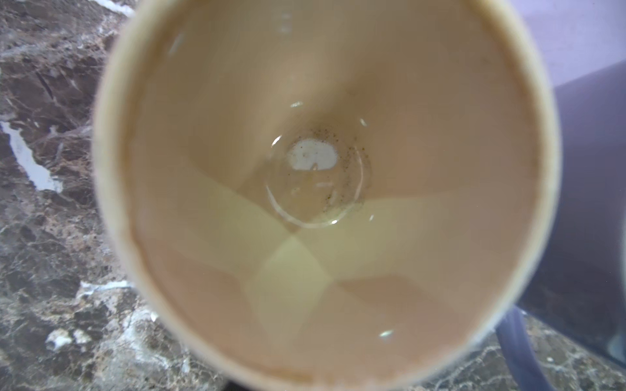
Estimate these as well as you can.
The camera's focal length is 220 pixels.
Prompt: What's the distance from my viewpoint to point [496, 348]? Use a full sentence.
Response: In camera coordinates, point [496, 348] has a depth of 0.14 meters.

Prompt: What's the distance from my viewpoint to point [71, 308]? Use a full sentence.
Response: In camera coordinates, point [71, 308] has a depth of 0.14 meters.

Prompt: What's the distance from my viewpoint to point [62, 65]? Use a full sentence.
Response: In camera coordinates, point [62, 65] has a depth of 0.13 meters.

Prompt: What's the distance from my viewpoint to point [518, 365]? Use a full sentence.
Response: In camera coordinates, point [518, 365] has a depth of 0.10 meters.

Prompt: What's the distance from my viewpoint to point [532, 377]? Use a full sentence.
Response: In camera coordinates, point [532, 377] has a depth of 0.09 meters.

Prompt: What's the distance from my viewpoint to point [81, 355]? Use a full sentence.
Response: In camera coordinates, point [81, 355] has a depth of 0.14 meters.

